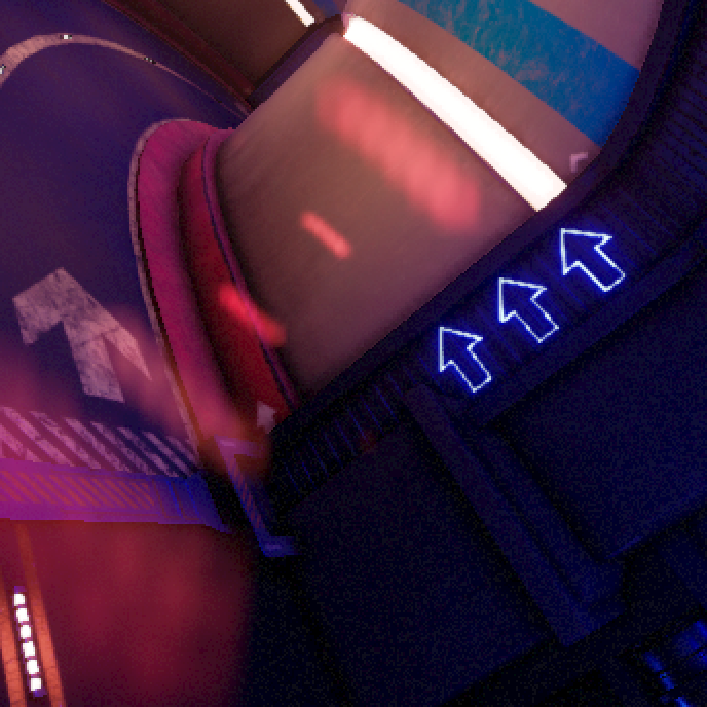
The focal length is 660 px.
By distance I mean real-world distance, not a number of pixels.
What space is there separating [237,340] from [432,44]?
8799mm

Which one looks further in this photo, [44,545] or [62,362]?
[62,362]

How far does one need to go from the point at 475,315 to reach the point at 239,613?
258 inches

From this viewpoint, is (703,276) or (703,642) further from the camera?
(703,642)

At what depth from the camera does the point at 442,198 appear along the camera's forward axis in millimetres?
14458

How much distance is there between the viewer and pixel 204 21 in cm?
4409

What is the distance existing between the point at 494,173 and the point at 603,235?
9.88 ft

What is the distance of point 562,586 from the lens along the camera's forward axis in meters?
10.6

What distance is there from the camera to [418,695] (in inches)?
449

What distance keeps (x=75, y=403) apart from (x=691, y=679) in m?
12.2

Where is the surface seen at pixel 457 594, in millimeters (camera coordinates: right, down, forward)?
(1598, 3798, 11417)

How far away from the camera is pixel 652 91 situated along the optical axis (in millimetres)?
10368

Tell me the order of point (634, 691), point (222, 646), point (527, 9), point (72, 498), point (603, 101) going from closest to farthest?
point (72, 498) < point (222, 646) < point (603, 101) < point (527, 9) < point (634, 691)

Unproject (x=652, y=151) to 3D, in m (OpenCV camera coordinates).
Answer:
(4.96, -3.45, 11.18)

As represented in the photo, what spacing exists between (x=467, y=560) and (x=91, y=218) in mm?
11234

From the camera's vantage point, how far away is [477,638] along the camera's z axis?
11150 millimetres

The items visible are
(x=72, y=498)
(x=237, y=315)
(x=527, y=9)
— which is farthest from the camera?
(x=237, y=315)

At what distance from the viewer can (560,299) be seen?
1200 centimetres

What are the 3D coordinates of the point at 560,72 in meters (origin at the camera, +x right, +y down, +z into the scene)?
(3.99, -5.52, 12.66)

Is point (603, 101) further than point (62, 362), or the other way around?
point (603, 101)

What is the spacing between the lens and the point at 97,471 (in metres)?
9.98

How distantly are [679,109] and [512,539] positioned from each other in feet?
23.6

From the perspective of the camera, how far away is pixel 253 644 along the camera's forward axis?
10.7 meters
